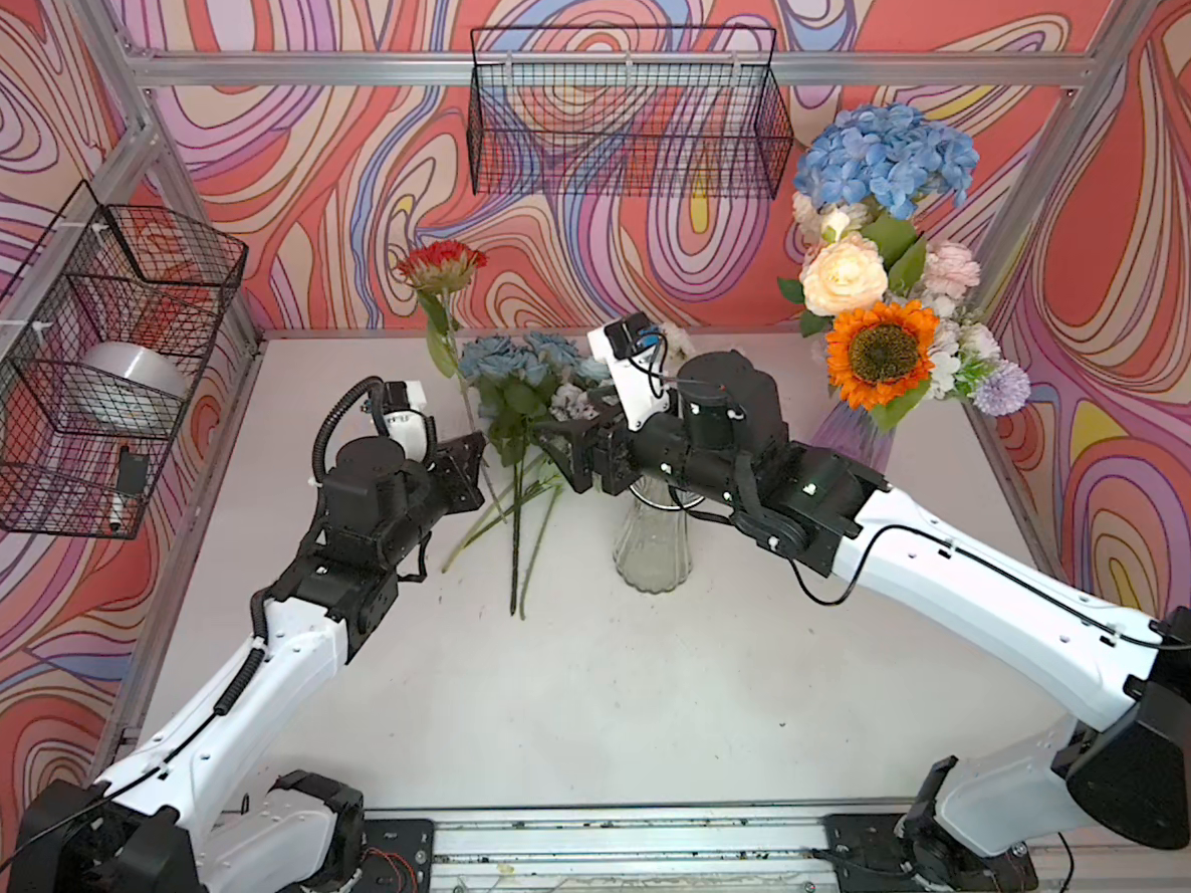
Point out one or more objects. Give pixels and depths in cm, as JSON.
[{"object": "pastel mixed flower bouquet", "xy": [967, 365], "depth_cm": 79.1}, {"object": "cream peach rose bunch", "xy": [845, 271], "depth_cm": 72.7}, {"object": "pink peony flower stem", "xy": [952, 270], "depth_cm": 85.8}, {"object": "orange flower green leaves stem", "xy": [881, 358], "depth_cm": 68.2}, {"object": "blue hydrangea flower stem", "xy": [890, 155], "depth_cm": 75.4}, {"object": "silver tape roll", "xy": [133, 387], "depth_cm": 71.2}]
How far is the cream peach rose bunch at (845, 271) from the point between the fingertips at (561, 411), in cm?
31.2
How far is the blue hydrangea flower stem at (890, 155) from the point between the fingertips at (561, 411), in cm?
42.9
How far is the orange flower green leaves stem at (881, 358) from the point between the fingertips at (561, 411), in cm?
30.1
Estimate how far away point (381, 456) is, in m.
0.62
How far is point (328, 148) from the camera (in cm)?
103.0
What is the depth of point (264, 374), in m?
1.19
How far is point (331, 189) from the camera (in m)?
1.07
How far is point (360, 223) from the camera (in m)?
1.12
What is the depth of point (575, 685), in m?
0.87
